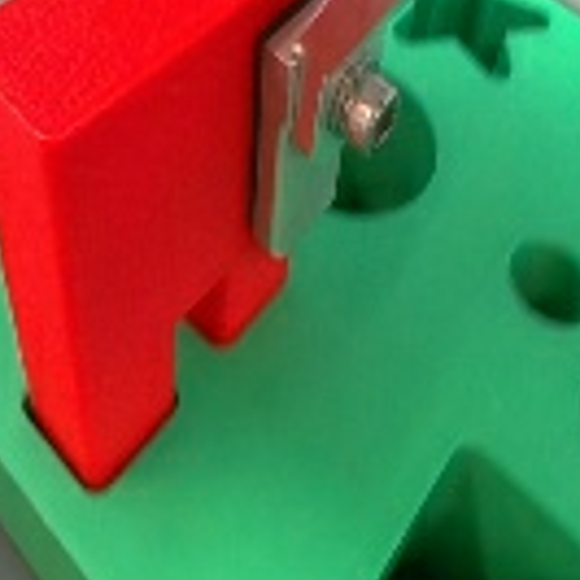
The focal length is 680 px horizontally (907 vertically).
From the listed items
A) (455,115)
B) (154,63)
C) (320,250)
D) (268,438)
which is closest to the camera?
(154,63)

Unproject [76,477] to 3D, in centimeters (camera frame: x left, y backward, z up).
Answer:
(4.5, -13.8, -2.9)

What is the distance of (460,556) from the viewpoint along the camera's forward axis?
175 mm

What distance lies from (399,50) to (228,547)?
0.137m

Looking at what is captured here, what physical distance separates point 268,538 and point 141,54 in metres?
0.078

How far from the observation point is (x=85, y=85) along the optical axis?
0.307ft

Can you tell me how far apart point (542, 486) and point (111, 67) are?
113mm

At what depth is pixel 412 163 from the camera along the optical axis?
0.711 ft

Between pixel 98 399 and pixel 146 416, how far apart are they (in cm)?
1.8

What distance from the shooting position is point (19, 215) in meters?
0.101

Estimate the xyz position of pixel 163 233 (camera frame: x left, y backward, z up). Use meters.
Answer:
(0.022, -0.114, 0.007)

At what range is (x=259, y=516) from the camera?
141 millimetres

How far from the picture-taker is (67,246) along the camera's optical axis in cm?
9.9

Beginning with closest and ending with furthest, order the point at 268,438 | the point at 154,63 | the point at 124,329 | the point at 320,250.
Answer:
the point at 154,63
the point at 124,329
the point at 268,438
the point at 320,250

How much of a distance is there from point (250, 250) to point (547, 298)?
0.096 meters

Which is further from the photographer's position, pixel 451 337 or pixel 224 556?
pixel 451 337

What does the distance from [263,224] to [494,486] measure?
0.070 m

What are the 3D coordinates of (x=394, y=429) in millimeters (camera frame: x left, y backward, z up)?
(-23, -156, -23)

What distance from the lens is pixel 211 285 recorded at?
0.136 meters

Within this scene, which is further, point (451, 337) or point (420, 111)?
point (420, 111)

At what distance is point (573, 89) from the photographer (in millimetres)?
224

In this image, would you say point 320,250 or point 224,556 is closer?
point 224,556

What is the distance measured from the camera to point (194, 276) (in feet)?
0.420
